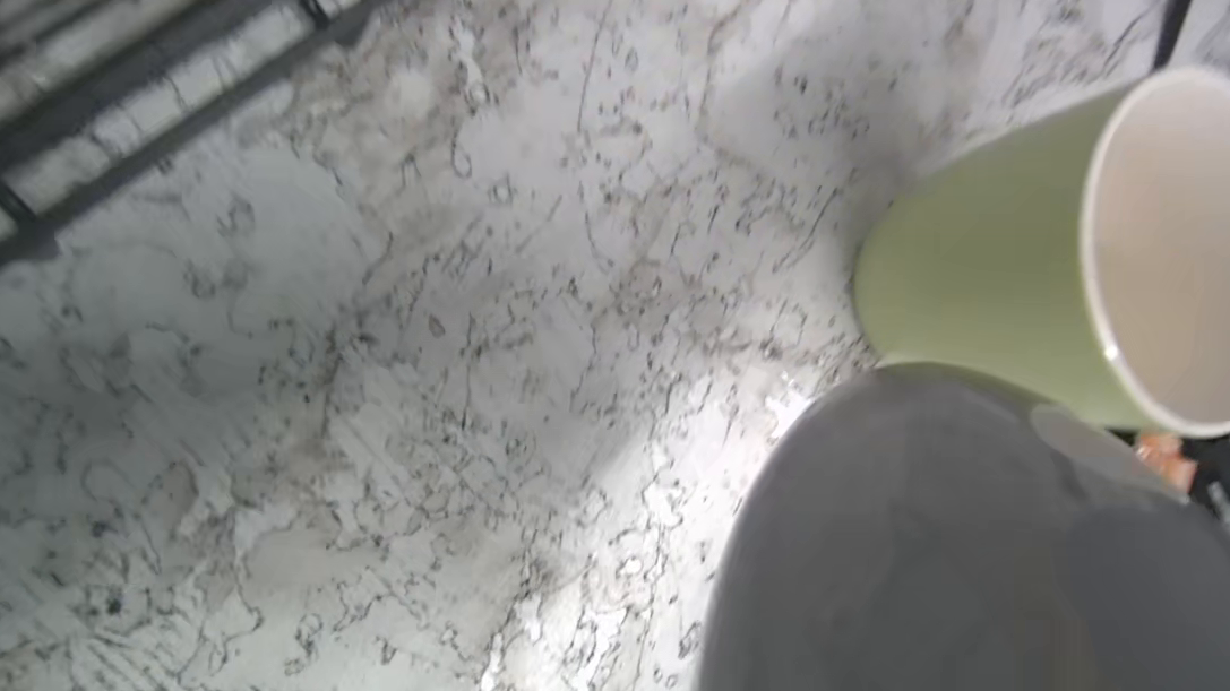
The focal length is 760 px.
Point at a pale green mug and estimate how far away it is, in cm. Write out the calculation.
Position in the image: (1009, 271)
Edges: (1032, 123), (1154, 427)
Span in the image = √((1154 − 1032)² + (427 − 123)²) = 328 px
Actual span ≈ 7.3 cm
Distance from the camera = focal length × actual span ÷ span in the image = 760 × 7.3 ÷ 328 = 16.9 cm
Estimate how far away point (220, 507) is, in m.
0.185
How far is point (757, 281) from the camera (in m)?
0.244
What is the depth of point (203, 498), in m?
0.183
